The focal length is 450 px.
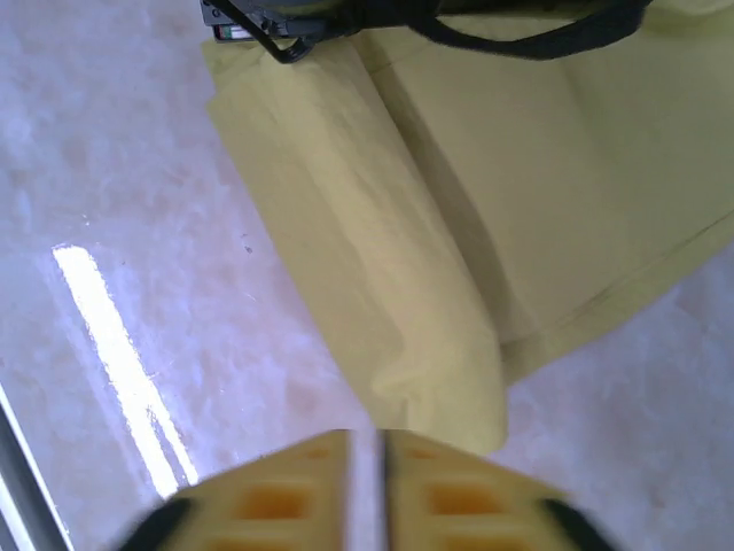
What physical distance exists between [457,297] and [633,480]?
0.723 ft

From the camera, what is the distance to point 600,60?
31.4 cm

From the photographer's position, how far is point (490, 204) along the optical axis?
0.306 meters

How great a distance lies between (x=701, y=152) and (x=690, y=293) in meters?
0.101

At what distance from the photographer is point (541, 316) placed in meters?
0.306

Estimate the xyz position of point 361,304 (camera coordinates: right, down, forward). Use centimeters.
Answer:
(-0.3, 1.3, 23.9)

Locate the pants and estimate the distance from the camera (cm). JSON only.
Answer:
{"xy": [447, 378], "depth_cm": 21.6}

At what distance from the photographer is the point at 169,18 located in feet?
1.008

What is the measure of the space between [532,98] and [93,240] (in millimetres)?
313

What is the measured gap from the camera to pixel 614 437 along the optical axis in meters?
0.316

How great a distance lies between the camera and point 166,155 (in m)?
0.301

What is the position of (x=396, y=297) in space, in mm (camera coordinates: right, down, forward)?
(14, 9, 222)

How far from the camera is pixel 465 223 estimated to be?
0.988ft

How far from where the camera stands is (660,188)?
1.024 ft

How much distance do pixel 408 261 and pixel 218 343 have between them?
0.492 feet
